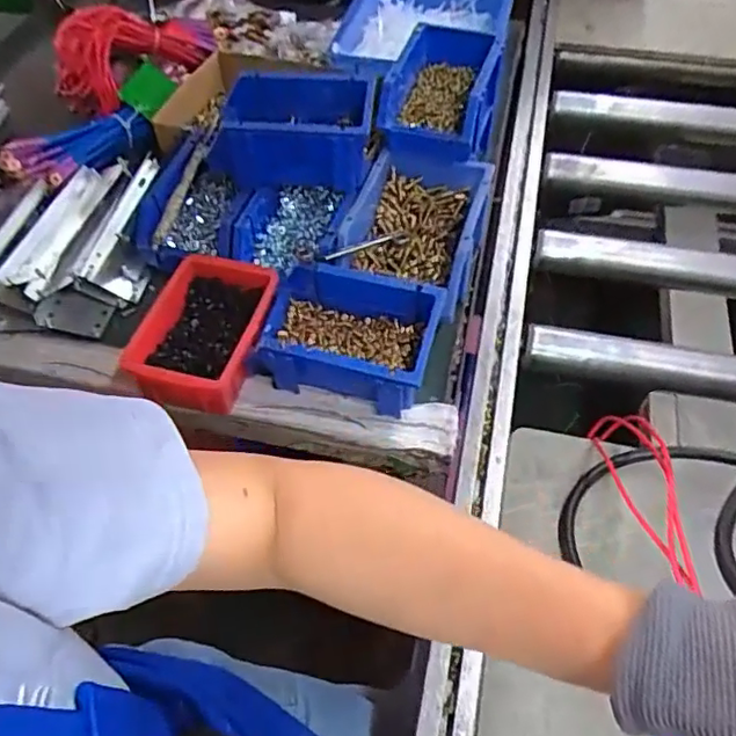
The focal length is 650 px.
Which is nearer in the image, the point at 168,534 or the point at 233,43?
the point at 168,534

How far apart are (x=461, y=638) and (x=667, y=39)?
1.126 meters

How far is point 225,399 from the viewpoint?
21.72 inches

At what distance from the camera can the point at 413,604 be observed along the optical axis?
293mm

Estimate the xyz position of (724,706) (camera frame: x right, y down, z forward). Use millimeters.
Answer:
(111, 106, 203)

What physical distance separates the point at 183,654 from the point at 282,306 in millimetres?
321

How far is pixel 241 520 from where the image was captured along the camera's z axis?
316 mm

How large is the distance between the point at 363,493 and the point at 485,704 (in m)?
0.258

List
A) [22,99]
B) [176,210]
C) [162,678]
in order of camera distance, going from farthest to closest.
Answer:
[22,99], [176,210], [162,678]

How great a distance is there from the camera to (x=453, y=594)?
27.5 cm

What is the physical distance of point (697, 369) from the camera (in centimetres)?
66.2

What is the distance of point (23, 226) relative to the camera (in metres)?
0.718

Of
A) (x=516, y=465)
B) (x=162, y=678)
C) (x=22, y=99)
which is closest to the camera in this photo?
(x=162, y=678)

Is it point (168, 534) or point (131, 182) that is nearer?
point (168, 534)

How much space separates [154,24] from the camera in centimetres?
80.0

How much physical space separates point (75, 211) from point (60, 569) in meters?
0.567

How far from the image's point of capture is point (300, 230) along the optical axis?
2.217ft

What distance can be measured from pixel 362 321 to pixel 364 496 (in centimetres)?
31.6

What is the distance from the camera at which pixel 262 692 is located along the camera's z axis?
21.86 inches

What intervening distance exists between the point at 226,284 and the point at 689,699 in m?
0.516

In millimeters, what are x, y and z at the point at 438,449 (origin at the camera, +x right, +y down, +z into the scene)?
(60, 69, 552)

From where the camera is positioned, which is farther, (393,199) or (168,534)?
(393,199)

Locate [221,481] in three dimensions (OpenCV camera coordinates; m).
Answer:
(-0.073, 0.057, 0.323)
